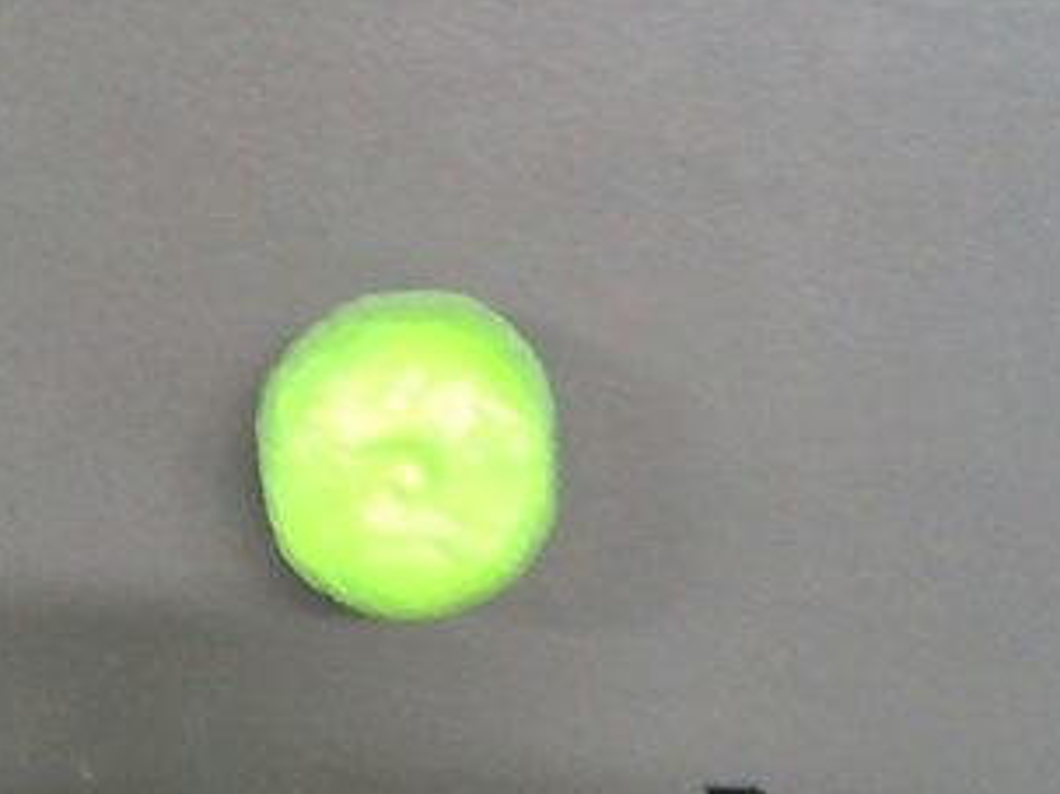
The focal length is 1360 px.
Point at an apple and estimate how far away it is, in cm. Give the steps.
Position in the image: (411, 456)
Edge pixels: (407, 292), (407, 620)
Apparent span = 620 - 292 = 328 px
Actual span: about 7.0 cm
Distance = focal length * actual span / apparent span = 1360 * 7.0 / 328 = 29.0 cm
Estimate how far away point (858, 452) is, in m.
0.34
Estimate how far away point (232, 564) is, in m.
0.35
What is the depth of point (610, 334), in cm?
33.9
